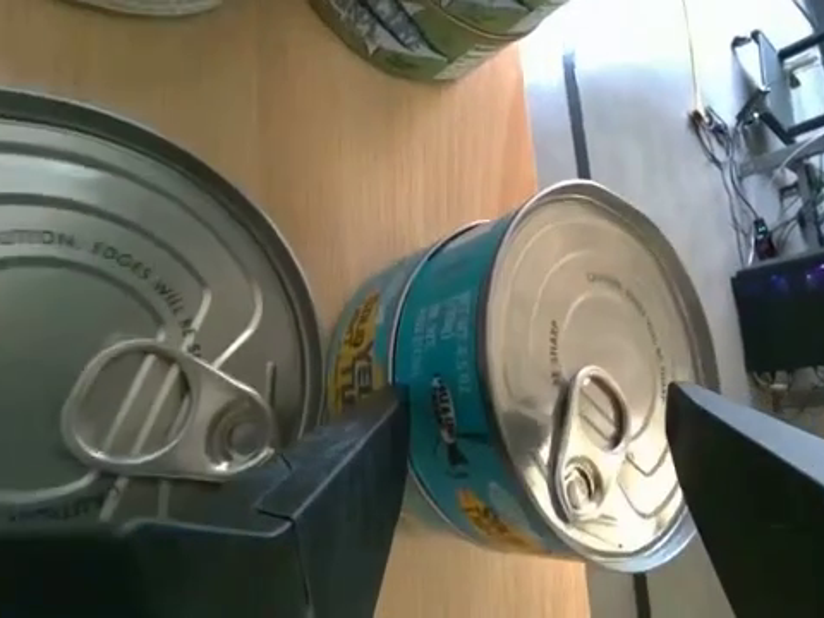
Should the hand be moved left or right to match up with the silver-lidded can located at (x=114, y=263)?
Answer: left
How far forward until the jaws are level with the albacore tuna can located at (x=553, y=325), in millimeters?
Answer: 8 mm
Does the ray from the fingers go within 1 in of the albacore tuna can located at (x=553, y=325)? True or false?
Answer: true
